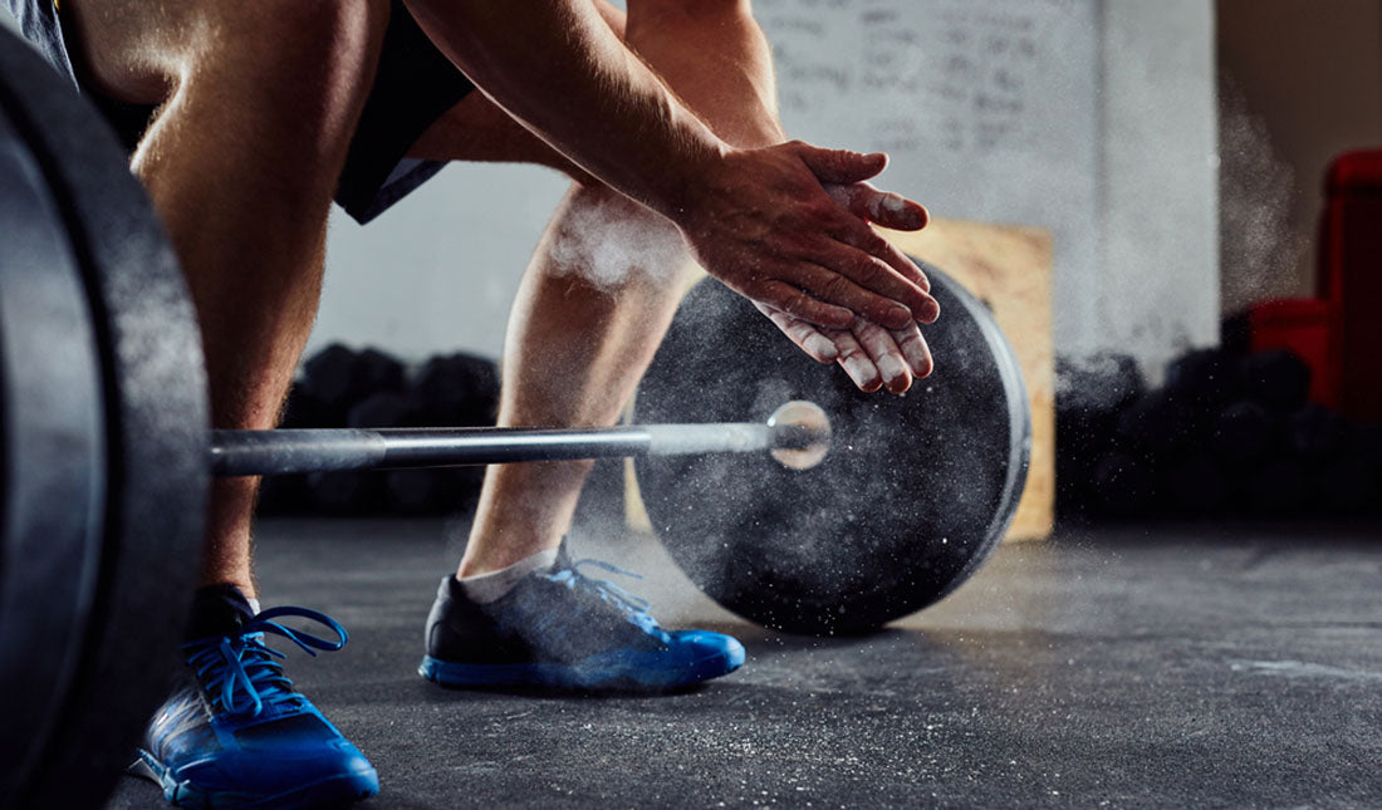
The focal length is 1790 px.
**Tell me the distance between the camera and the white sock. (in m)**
~1.78m

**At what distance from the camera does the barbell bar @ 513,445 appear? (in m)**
~1.52m

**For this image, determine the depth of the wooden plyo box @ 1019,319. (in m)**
~3.23m

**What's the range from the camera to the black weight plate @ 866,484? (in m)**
~1.92m

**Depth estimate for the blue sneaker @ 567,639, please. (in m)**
~1.75m

